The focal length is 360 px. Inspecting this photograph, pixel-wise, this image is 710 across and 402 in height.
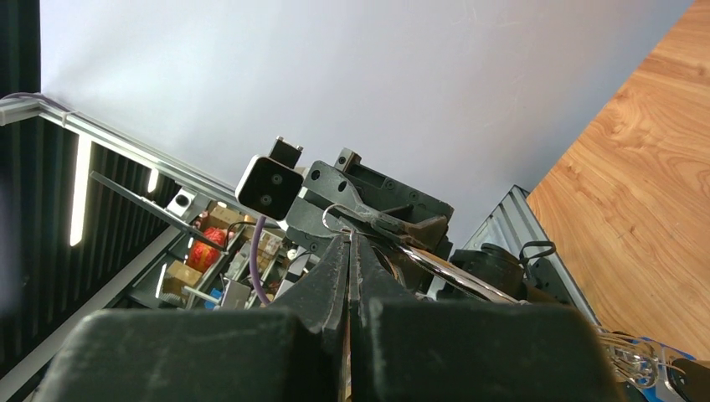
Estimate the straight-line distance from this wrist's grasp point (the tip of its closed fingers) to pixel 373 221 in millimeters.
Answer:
22

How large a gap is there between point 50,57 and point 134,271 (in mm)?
4394

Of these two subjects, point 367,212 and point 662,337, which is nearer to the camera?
point 367,212

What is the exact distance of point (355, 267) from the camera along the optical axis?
0.105 meters

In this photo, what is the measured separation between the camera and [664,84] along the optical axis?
0.447m

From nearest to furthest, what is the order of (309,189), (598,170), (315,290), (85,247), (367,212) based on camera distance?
(315,290) → (367,212) → (309,189) → (598,170) → (85,247)

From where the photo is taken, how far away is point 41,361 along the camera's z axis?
3.519 metres

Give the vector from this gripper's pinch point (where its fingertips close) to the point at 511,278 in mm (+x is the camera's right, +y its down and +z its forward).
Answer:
(168, 62, 212)

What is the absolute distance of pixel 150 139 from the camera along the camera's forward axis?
74.4 cm

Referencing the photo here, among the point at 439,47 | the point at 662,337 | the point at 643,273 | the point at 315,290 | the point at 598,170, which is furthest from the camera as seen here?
the point at 439,47

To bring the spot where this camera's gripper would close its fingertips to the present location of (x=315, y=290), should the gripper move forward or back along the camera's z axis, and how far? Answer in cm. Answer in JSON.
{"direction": "back", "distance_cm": 6.2}

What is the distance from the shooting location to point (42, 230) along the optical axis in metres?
3.064

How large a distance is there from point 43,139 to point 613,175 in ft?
11.408

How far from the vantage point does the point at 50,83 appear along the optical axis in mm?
713

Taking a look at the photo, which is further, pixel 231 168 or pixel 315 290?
pixel 231 168

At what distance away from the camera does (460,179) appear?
27.19 inches

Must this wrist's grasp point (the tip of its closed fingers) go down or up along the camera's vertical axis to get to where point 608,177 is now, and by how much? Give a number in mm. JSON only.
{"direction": "up", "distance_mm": 47}

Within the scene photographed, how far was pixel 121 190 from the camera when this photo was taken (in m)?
0.656

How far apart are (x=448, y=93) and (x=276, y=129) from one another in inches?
12.79

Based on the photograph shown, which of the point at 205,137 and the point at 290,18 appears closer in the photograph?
the point at 290,18

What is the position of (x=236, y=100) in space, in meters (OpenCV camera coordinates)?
(-0.217, -0.187, 0.677)

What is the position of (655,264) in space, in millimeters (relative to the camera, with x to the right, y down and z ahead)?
(299, 64, 349)

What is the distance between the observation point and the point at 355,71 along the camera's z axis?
623mm

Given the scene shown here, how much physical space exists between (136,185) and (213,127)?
384.0 centimetres

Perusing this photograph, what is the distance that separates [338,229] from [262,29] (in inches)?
20.78

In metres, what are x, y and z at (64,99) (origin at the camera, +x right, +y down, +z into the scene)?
(-0.585, -0.204, 0.726)

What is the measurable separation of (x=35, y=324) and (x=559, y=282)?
461.1cm
